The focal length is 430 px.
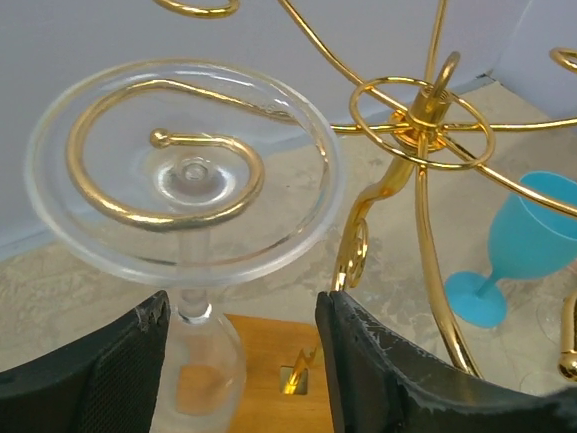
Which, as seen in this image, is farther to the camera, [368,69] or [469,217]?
[368,69]

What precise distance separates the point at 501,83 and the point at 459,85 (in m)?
0.096

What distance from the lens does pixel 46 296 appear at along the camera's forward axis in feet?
1.411

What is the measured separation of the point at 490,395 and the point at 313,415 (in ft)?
1.113

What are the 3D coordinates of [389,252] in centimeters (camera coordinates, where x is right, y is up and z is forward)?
(12.5, -4.5, 53.7)

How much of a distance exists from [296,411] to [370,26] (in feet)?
1.655

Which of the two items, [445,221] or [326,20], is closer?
[326,20]

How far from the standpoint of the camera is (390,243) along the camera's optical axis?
54.8cm

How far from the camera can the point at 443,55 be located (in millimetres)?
768

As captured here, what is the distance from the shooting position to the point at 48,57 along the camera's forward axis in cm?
37.9

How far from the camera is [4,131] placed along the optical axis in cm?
39.8

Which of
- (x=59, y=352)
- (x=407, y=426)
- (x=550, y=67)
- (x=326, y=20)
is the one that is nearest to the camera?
(x=407, y=426)

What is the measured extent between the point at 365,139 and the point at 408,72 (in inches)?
6.05

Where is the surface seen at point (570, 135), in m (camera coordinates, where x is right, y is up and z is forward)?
(0.505, 0.145, 0.781)

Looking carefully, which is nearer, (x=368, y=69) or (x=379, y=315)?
(x=379, y=315)

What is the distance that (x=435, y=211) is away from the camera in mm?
597

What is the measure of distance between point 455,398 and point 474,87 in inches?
35.47

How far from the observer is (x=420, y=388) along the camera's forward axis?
72mm

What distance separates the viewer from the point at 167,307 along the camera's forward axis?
0.449ft

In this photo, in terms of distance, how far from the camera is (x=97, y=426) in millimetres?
84

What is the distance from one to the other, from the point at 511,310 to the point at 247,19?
17.72 inches

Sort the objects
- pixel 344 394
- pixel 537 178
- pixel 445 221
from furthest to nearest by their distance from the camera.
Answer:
pixel 445 221 > pixel 537 178 > pixel 344 394

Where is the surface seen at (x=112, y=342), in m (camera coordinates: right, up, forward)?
(-0.040, -0.029, 0.096)
